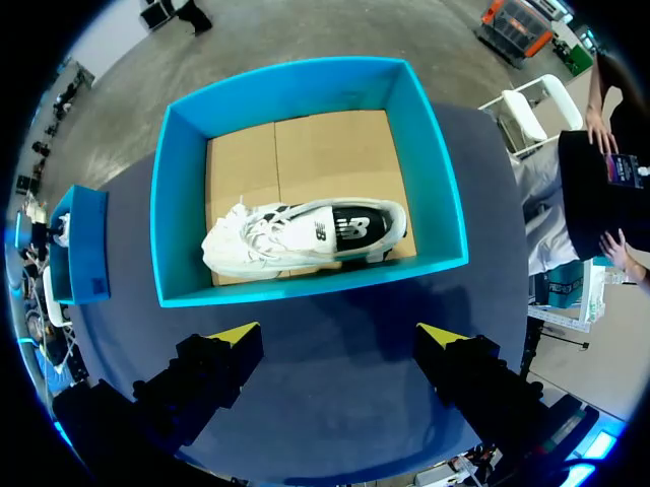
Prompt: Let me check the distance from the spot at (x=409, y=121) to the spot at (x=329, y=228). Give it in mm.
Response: ~208 mm

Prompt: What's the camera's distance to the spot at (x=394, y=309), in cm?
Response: ~34.3 cm

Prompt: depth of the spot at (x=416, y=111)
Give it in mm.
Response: ~236 mm

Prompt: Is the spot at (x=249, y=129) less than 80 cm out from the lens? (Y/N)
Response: Y

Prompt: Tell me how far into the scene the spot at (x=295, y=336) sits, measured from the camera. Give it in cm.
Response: ~33.4 cm

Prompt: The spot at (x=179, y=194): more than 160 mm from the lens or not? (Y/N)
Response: Y

